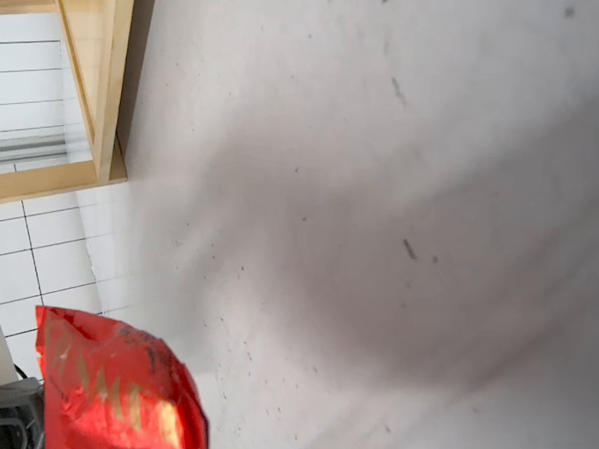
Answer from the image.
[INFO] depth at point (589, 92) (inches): 2.9
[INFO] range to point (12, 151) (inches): 29.9
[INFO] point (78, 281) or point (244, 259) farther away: point (78, 281)
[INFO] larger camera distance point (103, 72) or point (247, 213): point (103, 72)
